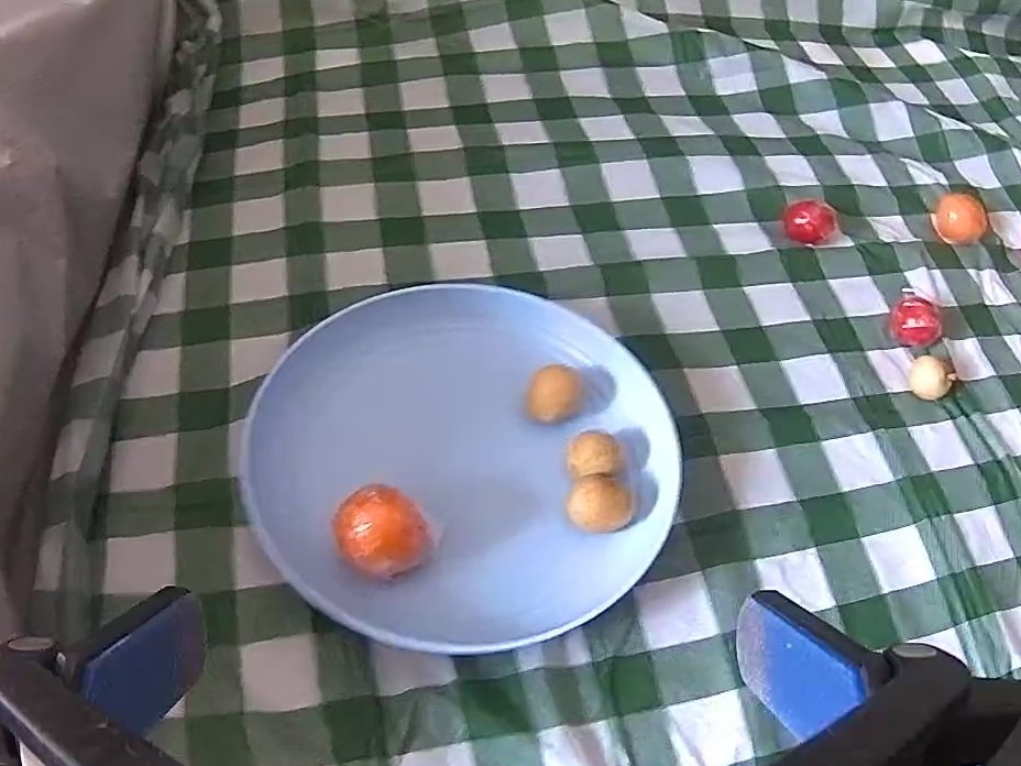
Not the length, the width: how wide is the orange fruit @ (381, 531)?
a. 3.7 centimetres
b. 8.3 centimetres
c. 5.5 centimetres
a
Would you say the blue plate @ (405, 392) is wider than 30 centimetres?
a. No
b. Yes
a
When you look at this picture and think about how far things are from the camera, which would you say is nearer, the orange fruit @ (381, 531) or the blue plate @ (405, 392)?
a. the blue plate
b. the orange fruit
b
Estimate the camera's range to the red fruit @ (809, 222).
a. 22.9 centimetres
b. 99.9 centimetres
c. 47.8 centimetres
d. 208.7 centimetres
c
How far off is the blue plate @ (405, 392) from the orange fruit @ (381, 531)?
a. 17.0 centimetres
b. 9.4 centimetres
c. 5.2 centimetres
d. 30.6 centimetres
b
